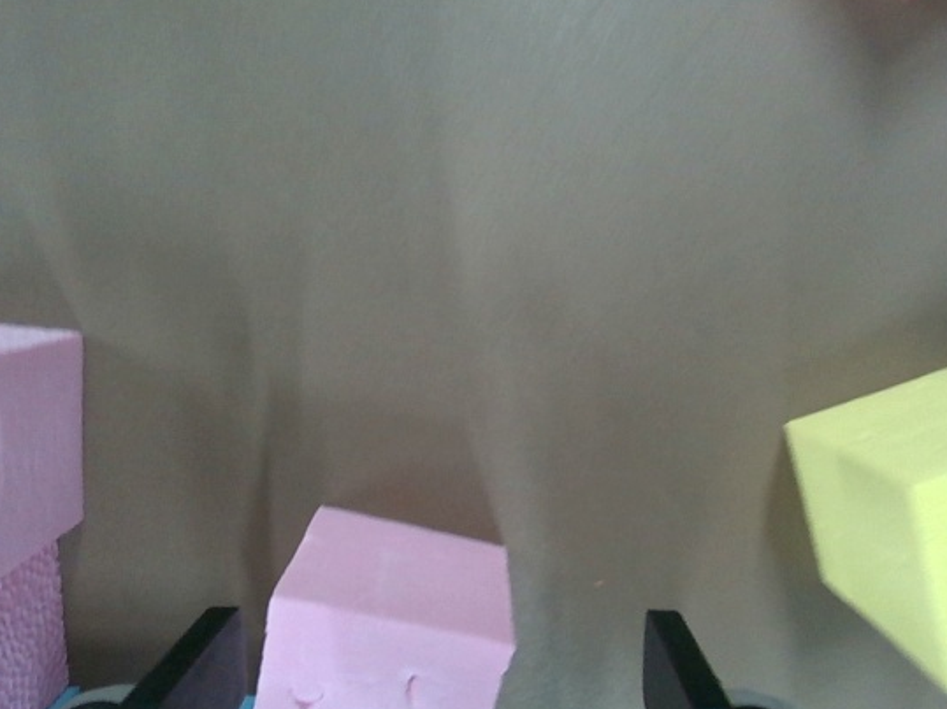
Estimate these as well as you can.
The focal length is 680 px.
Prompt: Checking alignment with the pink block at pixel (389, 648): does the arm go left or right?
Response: left

